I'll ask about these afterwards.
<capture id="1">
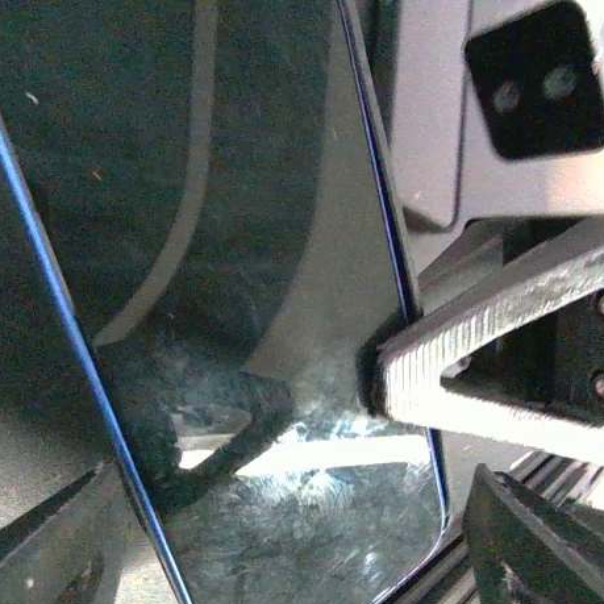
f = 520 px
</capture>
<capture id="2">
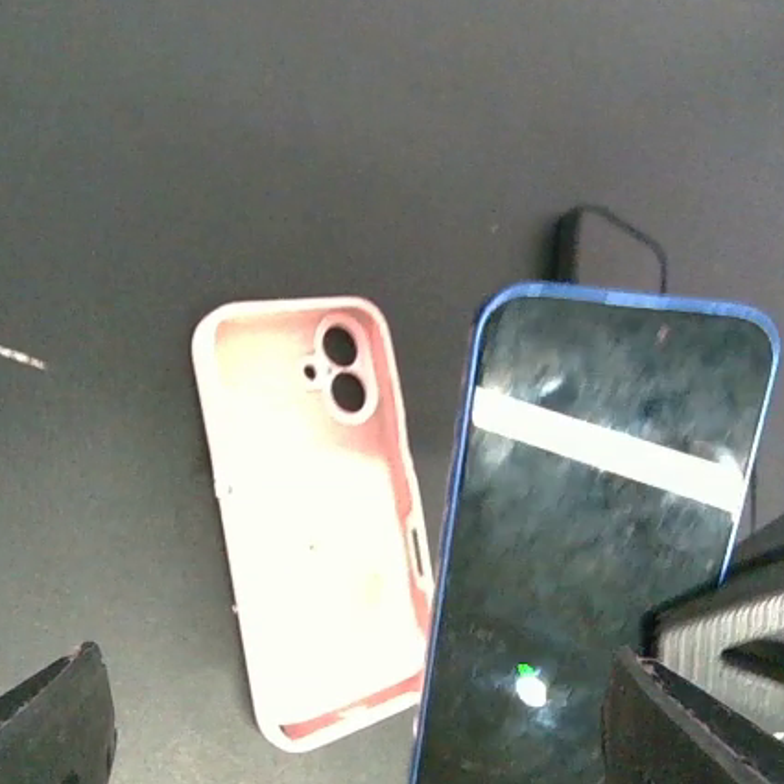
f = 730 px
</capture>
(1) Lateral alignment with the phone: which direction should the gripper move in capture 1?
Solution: left
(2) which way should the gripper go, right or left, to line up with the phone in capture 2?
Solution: right
